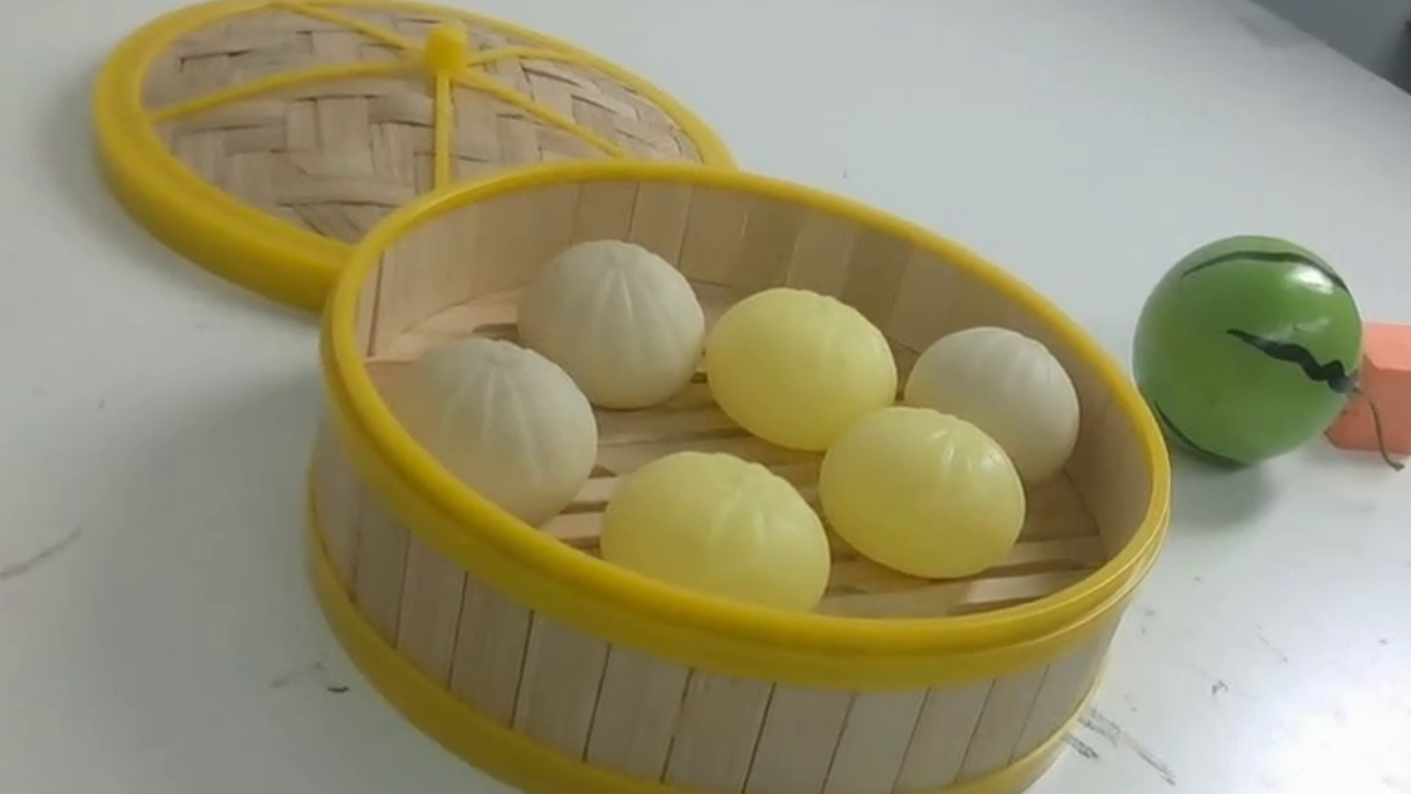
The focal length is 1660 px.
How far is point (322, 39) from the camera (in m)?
0.595
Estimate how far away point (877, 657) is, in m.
0.356
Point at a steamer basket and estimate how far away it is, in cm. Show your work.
Pixel: (728, 725)
Opposite edges: (327, 410), (1122, 609)
Span in pixels = √((1122 - 327)² + (609 - 410)²) = 820 px
Real span ≈ 19.1 cm
Distance from the camera = focal length · real span / span in pixels = 1660 · 19.1 / 820 = 38.7 cm
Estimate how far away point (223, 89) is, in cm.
55.9
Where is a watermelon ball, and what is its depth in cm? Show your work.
Pixel: (1252, 320)
Opposite edges: (1200, 251), (1297, 445)
Span in pixels = √((1297 - 1200)² + (445 - 251)²) = 217 px
Real span ≈ 7.3 cm
Distance from the camera = focal length · real span / span in pixels = 1660 · 7.3 / 217 = 55.8 cm
